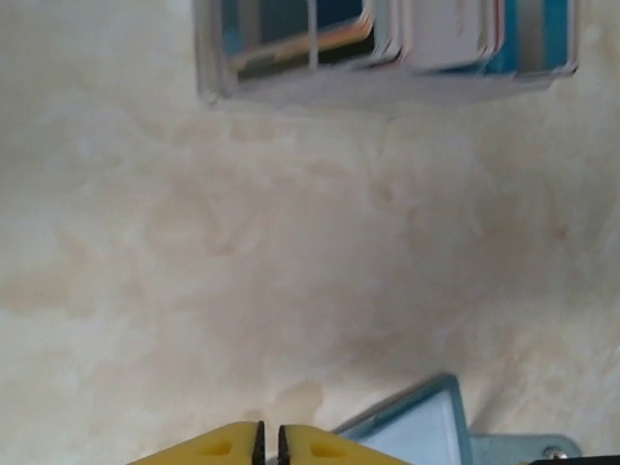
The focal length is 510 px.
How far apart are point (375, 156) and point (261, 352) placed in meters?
0.103

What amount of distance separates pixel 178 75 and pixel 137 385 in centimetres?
11.2

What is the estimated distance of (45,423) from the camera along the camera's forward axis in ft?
0.505

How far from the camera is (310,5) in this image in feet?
0.533

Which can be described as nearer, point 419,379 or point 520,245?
point 419,379

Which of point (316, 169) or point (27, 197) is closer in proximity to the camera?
point (27, 197)

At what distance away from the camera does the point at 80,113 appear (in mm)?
162

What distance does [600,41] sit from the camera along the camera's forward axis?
35.3cm

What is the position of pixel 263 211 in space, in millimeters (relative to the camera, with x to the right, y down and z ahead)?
(-19, -8, 202)

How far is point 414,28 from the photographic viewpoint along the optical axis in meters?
0.169

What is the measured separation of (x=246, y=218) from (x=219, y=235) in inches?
0.53

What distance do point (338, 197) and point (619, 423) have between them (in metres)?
0.308

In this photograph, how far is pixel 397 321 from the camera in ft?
0.807

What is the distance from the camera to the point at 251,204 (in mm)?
199

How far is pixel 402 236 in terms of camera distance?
0.814 feet

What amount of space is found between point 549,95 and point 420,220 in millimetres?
133

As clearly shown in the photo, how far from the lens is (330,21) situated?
6.30 inches

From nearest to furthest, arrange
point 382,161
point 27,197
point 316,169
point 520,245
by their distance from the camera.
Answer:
point 27,197 → point 316,169 → point 382,161 → point 520,245

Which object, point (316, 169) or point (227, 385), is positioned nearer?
point (227, 385)

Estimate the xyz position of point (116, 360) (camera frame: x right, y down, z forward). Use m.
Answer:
(-0.066, 0.044, 0.167)

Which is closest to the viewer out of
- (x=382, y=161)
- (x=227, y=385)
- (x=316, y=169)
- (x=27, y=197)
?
(x=27, y=197)

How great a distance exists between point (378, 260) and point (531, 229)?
12.4cm

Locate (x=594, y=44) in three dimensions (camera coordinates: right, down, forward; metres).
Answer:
(0.184, -0.121, 0.349)
